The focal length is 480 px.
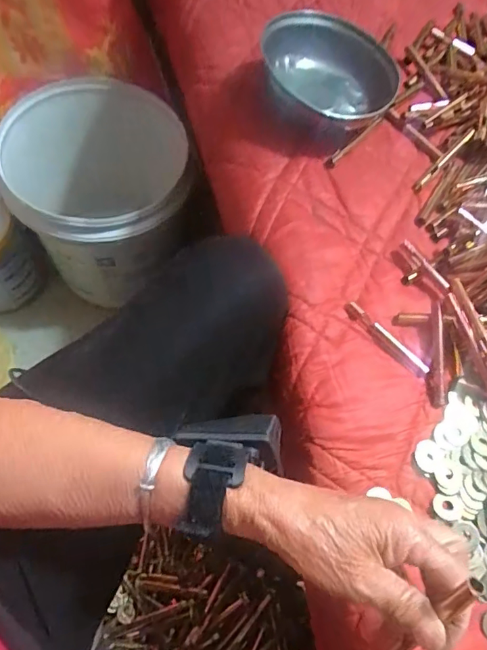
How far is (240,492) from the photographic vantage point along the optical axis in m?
0.271

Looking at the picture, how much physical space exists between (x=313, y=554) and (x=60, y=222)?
22.26 inches

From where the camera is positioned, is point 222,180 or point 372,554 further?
point 222,180

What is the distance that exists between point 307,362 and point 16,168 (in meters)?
0.715

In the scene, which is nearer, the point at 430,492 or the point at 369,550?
the point at 369,550

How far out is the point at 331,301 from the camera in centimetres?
41.6

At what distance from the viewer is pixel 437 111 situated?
0.511 meters

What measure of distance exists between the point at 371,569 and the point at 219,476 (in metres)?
0.098

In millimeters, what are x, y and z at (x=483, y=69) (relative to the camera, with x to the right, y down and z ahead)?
(259, -274, 517)

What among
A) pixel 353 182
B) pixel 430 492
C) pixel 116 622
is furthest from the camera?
pixel 116 622

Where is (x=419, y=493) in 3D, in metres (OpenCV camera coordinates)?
(0.136, 0.130, 0.355)

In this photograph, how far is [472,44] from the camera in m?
0.586

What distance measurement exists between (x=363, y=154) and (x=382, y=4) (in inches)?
10.53

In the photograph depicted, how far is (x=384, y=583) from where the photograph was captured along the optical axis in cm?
25.1

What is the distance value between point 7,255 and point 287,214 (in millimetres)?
549

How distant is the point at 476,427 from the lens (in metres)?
0.384

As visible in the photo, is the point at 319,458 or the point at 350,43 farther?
the point at 350,43

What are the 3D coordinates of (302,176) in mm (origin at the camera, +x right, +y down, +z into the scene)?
(58, -144, 475)

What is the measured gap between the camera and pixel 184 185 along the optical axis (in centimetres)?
66.8

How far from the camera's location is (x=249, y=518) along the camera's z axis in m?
0.267

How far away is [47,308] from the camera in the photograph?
894mm

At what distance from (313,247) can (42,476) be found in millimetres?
290

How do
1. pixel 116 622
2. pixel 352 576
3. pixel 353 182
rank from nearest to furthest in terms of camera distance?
pixel 352 576
pixel 353 182
pixel 116 622
